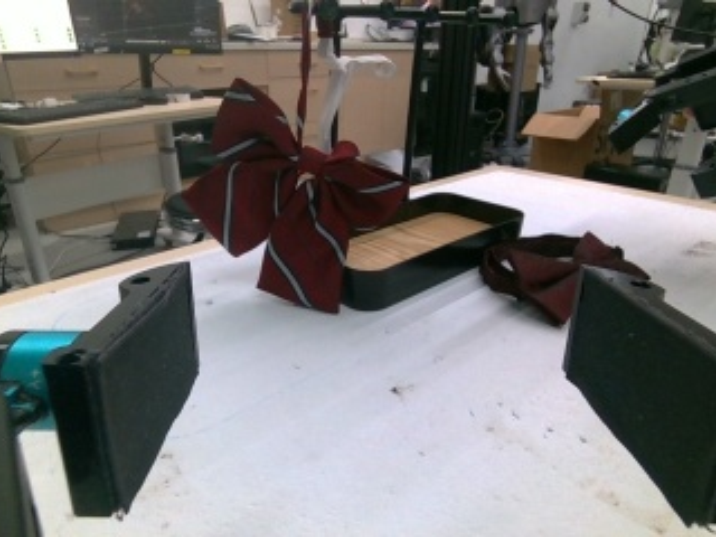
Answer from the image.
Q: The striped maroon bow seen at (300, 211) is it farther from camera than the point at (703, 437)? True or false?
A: true
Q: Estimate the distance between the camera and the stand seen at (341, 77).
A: ~313 mm
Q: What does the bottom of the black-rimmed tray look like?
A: It has a light brown, wood-grain look.
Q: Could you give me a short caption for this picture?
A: Bow ties and a tray on a lab table
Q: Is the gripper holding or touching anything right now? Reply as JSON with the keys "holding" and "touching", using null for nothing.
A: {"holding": null, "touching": null}
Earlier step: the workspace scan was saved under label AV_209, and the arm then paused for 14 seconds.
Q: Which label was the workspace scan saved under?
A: AV_209
